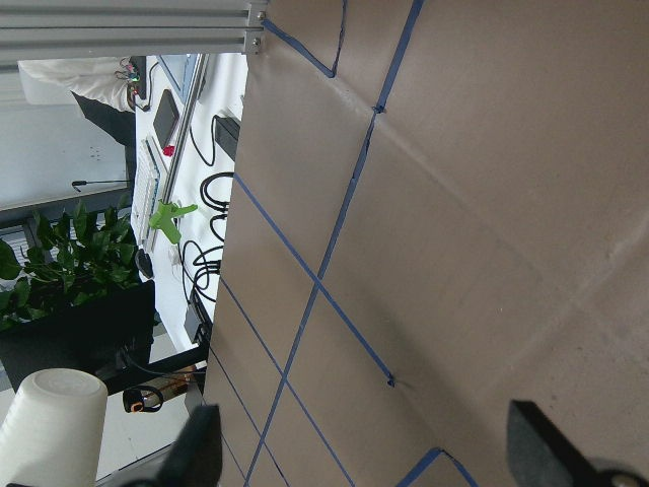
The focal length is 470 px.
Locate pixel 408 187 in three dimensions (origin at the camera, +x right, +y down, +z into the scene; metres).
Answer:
(0.076, -0.053, 0.441)

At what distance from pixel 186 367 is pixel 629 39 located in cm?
125.8

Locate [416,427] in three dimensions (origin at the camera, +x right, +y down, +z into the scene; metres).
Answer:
(0.100, 0.205, 0.525)

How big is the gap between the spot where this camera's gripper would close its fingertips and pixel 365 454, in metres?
0.518

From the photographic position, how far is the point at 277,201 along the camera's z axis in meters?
0.646

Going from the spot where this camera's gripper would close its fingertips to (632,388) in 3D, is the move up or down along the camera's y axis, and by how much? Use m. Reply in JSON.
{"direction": "down", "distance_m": 0.041}

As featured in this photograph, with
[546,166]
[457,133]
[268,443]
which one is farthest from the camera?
[268,443]

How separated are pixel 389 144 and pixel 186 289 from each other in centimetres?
100.3

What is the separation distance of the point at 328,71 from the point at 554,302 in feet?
1.018

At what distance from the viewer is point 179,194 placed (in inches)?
46.42

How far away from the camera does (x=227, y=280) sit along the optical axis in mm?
865

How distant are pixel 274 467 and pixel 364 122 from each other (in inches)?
28.62

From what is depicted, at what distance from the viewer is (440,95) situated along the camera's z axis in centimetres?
38.6

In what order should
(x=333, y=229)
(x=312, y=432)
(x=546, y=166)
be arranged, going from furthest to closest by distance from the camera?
(x=312, y=432) > (x=333, y=229) > (x=546, y=166)

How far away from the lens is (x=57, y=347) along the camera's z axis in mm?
996

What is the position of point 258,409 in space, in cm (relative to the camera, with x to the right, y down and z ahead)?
(-13.2, 31.9, 90.7)

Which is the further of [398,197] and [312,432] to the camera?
[312,432]

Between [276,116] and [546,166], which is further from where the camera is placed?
[276,116]

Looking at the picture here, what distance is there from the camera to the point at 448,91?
379 mm

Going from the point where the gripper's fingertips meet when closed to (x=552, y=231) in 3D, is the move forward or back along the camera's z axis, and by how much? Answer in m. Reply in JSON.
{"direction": "forward", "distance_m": 0.179}

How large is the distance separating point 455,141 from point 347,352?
1.045 ft

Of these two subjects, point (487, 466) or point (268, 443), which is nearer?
point (487, 466)

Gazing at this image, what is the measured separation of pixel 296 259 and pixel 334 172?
16.1 centimetres

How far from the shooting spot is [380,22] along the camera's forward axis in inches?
16.45

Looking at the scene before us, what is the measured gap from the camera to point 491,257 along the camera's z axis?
1.268ft

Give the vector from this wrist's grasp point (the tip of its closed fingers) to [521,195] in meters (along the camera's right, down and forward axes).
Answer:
(0.133, -0.093, 0.191)

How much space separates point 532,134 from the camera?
0.332 m
